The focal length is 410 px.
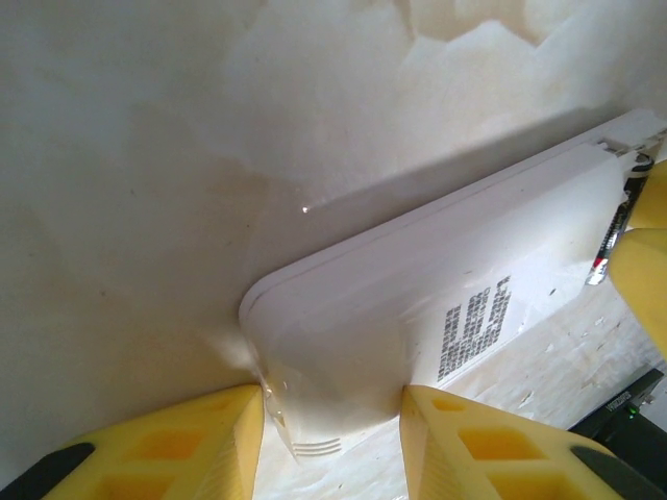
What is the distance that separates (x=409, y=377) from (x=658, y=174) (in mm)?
90

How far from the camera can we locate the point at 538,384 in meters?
0.216

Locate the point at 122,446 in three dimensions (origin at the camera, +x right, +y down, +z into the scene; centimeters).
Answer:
(-3.2, 3.0, 6.3)

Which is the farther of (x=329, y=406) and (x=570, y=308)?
(x=570, y=308)

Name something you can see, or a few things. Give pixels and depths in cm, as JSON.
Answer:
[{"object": "battery", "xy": [615, 234], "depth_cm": 11.2}, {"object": "white remote control", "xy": [438, 281], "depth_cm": 7.8}]

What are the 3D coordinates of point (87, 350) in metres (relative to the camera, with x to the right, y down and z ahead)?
(-0.038, 0.015, 0.064)

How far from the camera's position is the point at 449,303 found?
0.081 metres

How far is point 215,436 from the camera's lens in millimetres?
66

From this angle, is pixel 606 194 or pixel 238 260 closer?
pixel 238 260

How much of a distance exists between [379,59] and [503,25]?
1.14 inches

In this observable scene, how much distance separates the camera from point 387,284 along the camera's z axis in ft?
0.240

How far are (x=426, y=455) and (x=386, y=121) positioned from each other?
0.059 m

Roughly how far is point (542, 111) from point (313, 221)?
0.064 m

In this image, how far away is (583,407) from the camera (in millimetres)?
327

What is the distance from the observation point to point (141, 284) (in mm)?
63

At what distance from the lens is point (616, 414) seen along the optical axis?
38.5cm

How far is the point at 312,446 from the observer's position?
8.6 centimetres

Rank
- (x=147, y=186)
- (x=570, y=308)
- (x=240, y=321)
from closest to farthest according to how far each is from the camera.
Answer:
(x=147, y=186) → (x=240, y=321) → (x=570, y=308)
